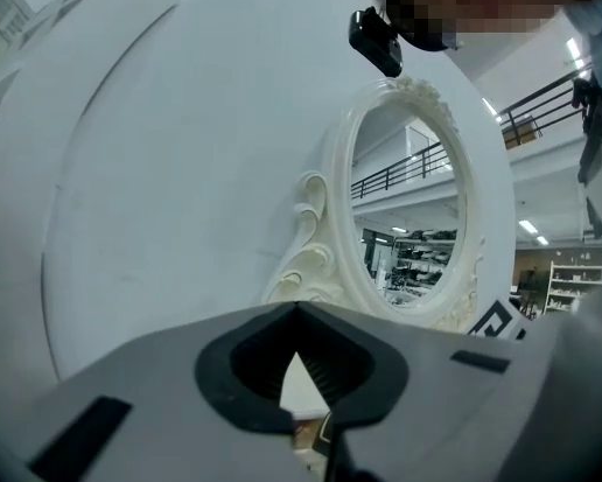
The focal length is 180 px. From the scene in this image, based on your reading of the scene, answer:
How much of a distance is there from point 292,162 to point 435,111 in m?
0.484

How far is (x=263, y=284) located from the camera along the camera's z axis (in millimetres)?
335

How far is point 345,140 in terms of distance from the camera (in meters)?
0.297

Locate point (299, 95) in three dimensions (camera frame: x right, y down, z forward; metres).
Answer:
(-0.002, -0.340, 0.327)

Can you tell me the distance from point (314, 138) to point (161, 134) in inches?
13.50

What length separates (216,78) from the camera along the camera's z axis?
0.943 ft

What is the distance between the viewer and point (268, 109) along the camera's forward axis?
31.7cm

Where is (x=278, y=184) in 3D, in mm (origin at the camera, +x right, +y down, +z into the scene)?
(-45, -110, 331)

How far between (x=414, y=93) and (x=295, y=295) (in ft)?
1.958

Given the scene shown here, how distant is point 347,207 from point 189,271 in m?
0.317

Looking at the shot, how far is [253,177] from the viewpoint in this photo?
32.1 cm

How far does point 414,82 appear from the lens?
1.055 ft

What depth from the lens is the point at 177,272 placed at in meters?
0.300

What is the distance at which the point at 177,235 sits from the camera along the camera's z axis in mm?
297

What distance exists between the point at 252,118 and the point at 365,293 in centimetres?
42.1

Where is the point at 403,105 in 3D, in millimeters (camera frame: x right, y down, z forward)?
(298, -374, 370)

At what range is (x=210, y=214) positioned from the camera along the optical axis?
0.309 m

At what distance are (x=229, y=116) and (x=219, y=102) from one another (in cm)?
4.9
